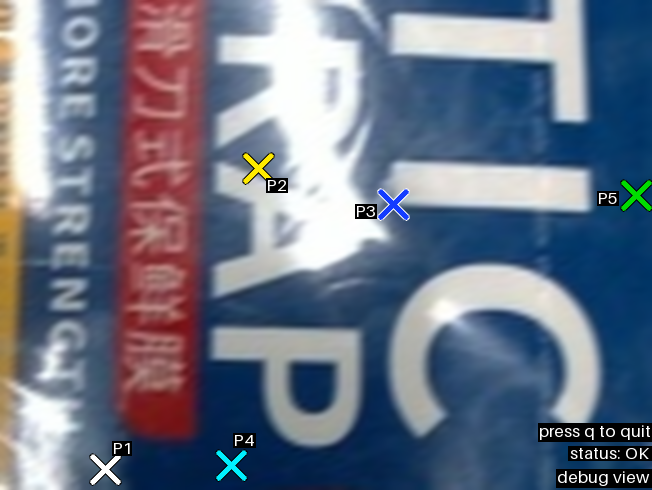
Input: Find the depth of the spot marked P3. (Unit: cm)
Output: 7.3cm
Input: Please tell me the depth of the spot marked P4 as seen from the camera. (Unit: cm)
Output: 6.7cm
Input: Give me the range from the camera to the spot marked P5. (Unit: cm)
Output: 7.5cm
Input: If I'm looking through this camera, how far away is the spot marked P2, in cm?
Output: 7.2cm
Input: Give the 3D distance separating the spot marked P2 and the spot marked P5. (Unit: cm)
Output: 2.8cm
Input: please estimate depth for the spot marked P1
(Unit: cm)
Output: 6.6cm
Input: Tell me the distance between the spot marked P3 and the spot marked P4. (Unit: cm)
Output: 2.2cm
